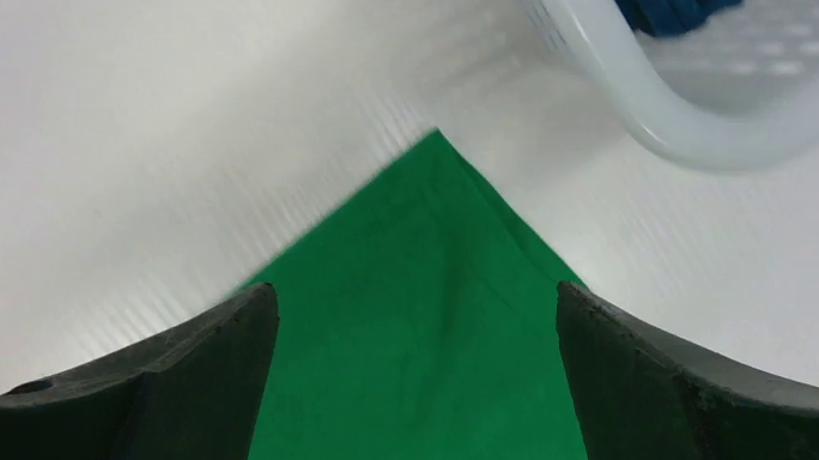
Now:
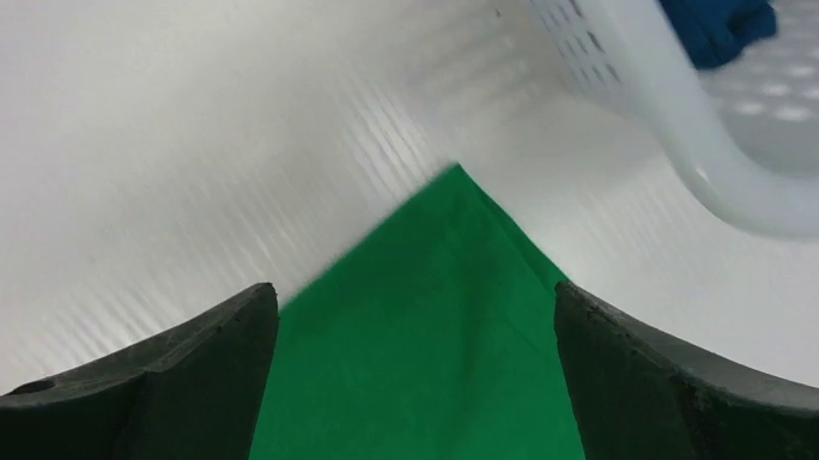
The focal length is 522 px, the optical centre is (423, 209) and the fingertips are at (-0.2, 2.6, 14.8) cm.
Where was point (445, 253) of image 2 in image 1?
[424, 214]
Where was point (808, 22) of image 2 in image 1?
out of view
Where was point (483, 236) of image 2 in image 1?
[461, 197]
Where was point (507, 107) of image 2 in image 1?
[489, 77]
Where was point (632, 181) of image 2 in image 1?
[612, 151]
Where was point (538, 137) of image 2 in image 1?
[518, 106]
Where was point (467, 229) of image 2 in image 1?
[446, 190]
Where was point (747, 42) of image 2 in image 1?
[712, 10]
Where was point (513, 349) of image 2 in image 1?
[490, 309]
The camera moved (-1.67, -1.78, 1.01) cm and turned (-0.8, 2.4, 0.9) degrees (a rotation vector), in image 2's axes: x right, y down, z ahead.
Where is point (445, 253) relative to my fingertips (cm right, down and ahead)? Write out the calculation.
In image 1: (424, 214)
Lens distortion: small
With the camera's turn undone = (424, 214) rotated by (0.8, -2.4, -0.9) degrees = (402, 207)
Shift in y = 207 - 253 = -46 px
Pixels from centre = 207 - 209 = -2 px
Depth = (focal length * move down - pixels from centre * move ahead) / shift = (522 * (-1.78) - (-2) * 1.01) / (-46) = (-929.16 - (-2.02)) / (-46) = -927.14 / (-46) = 20.2 cm
Right of the camera = (x - centre x) * depth / focal length = (445 - 423) * 20.2 / 522 = 0.9 cm
Down from the camera = (y - centre y) * depth / focal length = (253 - 209) * 20.2 / 522 = 1.7 cm
From the fingertips = (right, down, depth) - fingertips = (0.9, 1.7, 20.2) - (-0.2, 2.6, 14.8) = (1.1, -0.9, 5.4) cm
Would closing now pinch that exact spot? no
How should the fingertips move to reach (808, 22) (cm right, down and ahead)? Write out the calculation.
In image 1: out of view, so can't triangulate
Estimated depth ~ 17.1 cm
Right of the camera ~ 12.9 cm
Down from the camera ~ -6.2 cm
From the fingertips = (right, down, depth) - fingertips = (12.9, -6.2, 17.1) - (-0.2, 2.6, 14.8) = (13.1, -8.8, 2.3) cm
Would closing now pinch that exact spot? no
